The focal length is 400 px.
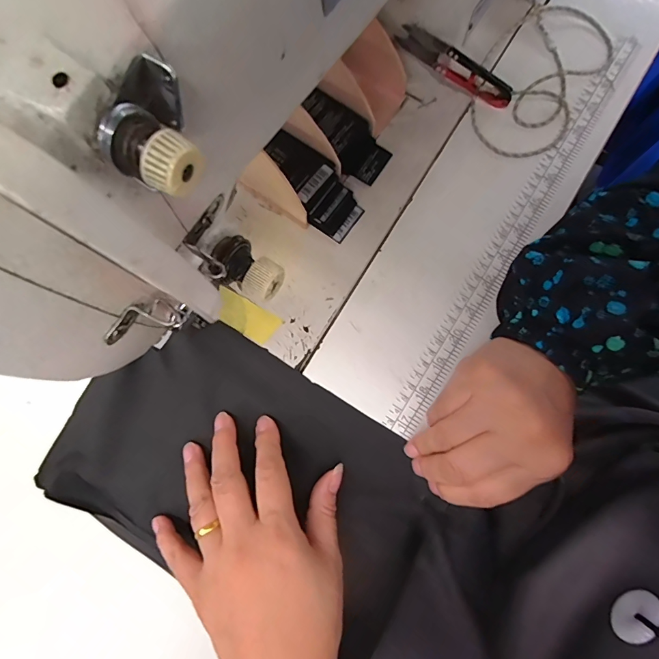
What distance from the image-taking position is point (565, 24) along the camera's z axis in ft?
1.13

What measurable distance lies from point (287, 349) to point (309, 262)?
2.85 inches

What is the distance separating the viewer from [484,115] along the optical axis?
334 mm

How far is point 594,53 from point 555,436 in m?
0.35

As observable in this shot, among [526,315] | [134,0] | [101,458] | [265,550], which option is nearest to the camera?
[134,0]

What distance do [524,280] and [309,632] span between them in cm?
24.9

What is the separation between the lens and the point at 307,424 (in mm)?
294

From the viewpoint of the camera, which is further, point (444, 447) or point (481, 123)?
point (481, 123)

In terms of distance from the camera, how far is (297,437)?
11.48 inches

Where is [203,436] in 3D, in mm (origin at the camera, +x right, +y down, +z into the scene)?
(-93, 80, 294)

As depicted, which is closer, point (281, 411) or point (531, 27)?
point (281, 411)

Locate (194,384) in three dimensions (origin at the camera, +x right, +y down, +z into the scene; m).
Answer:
(-0.102, 0.041, 0.298)

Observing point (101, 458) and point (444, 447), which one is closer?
point (444, 447)

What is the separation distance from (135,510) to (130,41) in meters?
0.29

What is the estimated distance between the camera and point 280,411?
0.30 meters

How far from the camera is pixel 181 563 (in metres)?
0.25

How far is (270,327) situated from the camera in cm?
30.8

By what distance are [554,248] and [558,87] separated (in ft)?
0.51

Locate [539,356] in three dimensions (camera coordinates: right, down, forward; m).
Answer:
(0.129, 0.017, 0.245)

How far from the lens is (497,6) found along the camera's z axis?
1.106ft

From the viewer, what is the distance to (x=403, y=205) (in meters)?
0.33

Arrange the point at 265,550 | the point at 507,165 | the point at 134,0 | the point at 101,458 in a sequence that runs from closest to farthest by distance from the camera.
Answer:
1. the point at 134,0
2. the point at 265,550
3. the point at 101,458
4. the point at 507,165

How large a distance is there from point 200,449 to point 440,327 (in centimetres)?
20.0
